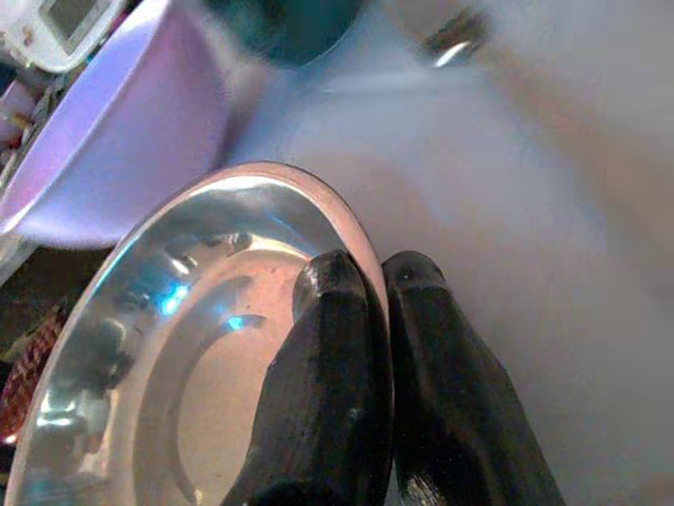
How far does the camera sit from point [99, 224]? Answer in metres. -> 0.169 metres
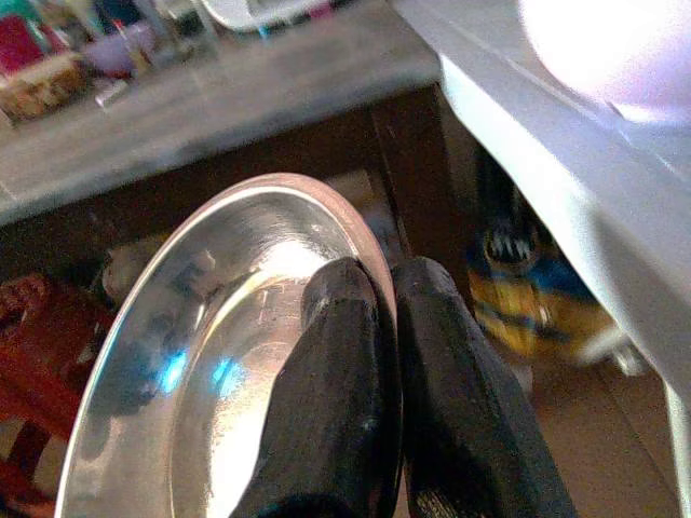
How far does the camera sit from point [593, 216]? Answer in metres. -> 0.166 metres
